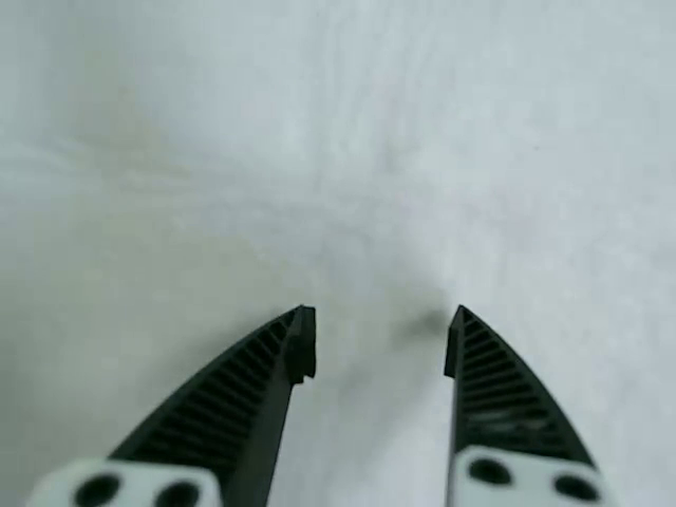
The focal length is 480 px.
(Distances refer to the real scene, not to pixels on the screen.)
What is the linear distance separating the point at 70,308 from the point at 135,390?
0.098 feet

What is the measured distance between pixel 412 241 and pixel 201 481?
80 millimetres

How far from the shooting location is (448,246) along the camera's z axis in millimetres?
128

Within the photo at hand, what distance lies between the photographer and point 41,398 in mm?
139

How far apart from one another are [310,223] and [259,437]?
0.195 feet

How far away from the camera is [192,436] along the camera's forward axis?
8.6cm

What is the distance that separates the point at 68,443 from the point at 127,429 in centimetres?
1.9

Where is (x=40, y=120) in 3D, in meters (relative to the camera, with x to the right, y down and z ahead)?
(-0.084, -0.037, 0.135)

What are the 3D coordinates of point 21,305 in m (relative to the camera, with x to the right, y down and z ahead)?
(-0.092, 0.015, 0.138)

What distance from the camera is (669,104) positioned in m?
0.12

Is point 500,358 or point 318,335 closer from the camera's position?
point 500,358

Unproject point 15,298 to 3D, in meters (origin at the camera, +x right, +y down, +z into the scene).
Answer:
(-0.094, 0.013, 0.138)

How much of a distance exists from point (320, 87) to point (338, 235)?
0.04 metres

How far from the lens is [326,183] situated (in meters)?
0.13

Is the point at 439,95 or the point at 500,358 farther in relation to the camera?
the point at 439,95

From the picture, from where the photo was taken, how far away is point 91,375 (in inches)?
5.42

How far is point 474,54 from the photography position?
0.13 m

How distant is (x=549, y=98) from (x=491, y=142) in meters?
0.02

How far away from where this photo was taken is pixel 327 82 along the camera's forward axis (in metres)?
0.13

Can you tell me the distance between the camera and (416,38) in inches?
5.00
